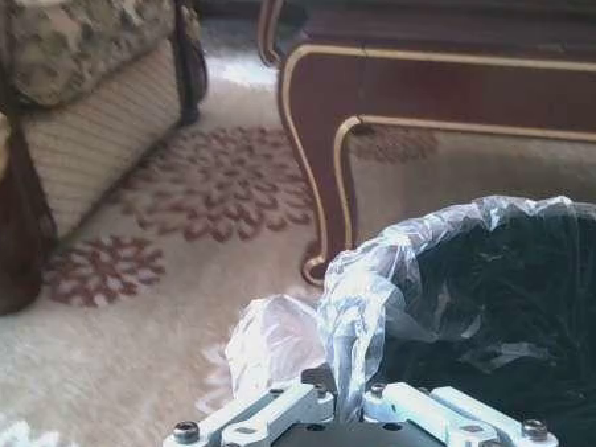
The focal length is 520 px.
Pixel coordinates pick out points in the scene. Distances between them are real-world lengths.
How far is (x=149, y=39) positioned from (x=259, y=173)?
362 mm

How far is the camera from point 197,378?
28.17 inches

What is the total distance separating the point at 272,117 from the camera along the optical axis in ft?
5.024

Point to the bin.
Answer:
(550, 332)

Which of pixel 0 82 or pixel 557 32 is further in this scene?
pixel 0 82

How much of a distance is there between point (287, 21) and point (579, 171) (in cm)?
117.5

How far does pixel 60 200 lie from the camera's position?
90.3cm

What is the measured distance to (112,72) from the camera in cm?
101.5

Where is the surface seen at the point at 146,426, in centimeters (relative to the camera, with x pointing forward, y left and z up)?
(65.1, 19.3, -25.9)

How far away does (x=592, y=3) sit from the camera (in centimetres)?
57.0

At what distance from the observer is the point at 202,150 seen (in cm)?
133.5

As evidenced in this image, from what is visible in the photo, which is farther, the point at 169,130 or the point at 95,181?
the point at 169,130

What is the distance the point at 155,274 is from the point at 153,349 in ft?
0.603

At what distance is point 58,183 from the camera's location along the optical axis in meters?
0.894

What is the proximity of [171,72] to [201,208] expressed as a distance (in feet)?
1.323

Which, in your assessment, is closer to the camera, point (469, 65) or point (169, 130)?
point (469, 65)

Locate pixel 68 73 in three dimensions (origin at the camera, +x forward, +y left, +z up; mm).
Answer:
(835, 358, 232)

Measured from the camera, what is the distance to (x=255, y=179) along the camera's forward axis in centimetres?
120.9
